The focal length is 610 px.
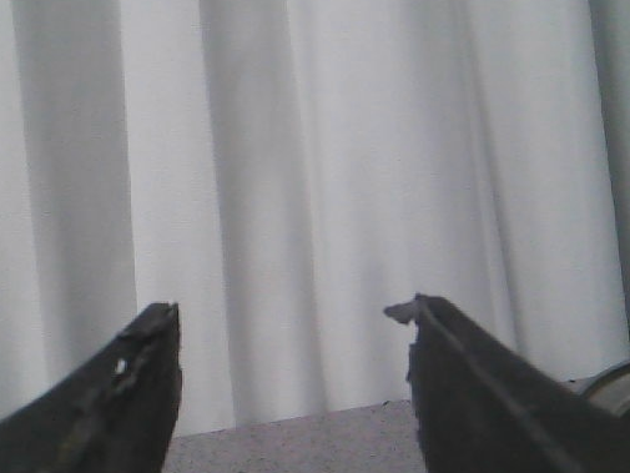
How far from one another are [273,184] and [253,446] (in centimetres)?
25.4

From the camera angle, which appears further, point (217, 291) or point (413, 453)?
point (217, 291)

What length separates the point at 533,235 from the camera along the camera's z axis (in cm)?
64.4

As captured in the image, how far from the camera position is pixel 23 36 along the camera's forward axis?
0.558 metres

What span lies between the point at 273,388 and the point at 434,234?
9.02 inches

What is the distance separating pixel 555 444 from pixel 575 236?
24.31 inches

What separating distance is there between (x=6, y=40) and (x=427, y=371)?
0.579m

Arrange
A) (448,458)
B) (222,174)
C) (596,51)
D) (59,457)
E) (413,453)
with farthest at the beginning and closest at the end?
(596,51) > (222,174) > (413,453) > (448,458) > (59,457)

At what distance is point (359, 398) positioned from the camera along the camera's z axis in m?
0.651

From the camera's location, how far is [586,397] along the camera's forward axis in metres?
0.343

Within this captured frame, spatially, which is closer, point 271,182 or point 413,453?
point 413,453

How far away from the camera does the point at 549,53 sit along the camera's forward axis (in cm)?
61.8

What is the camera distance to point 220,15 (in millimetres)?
586

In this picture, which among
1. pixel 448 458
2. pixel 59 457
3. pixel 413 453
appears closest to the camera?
pixel 59 457

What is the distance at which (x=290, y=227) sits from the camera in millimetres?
633

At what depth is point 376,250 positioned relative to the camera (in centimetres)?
63.0

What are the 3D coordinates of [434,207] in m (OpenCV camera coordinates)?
(0.120, -0.029, 0.620)

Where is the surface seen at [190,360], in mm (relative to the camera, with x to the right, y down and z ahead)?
(-125, 123, 624)

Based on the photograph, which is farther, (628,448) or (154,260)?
(154,260)

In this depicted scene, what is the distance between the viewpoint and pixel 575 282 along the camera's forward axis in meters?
0.644

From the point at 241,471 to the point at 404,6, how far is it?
1.499 ft

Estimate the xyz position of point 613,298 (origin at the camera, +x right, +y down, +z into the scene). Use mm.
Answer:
(301, 62, 645)

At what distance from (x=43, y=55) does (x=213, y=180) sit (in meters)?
0.199
